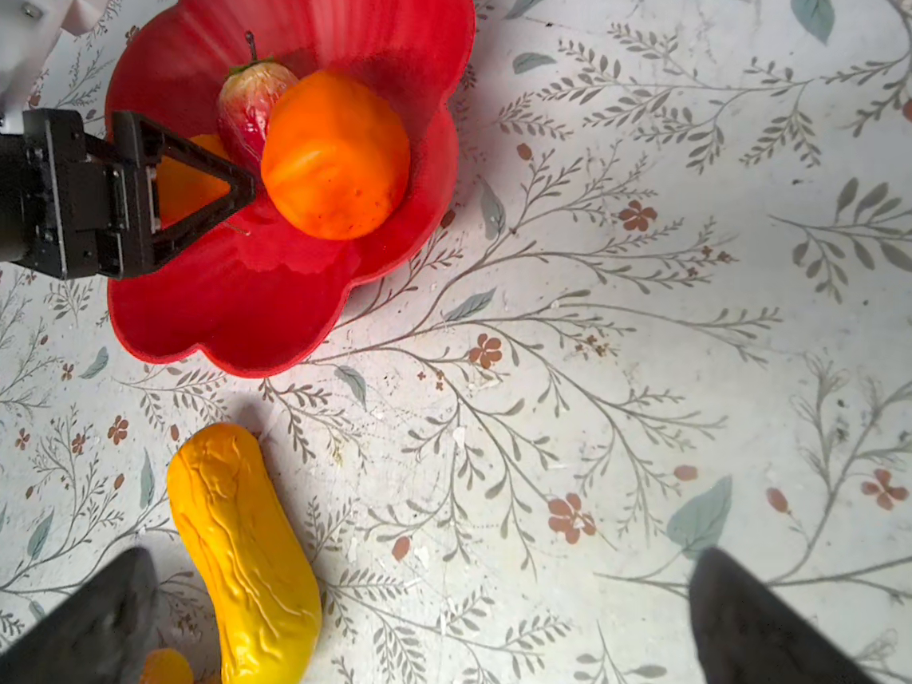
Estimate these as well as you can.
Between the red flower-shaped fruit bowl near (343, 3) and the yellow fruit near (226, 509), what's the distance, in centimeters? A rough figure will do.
Just about 26 cm.
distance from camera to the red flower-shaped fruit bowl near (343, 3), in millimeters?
Maybe 319 mm.
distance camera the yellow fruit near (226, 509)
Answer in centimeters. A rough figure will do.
25 cm, roughly.
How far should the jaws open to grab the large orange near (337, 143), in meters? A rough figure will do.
Approximately 0.07 m.
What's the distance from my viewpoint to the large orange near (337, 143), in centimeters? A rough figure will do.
Maybe 24 cm.
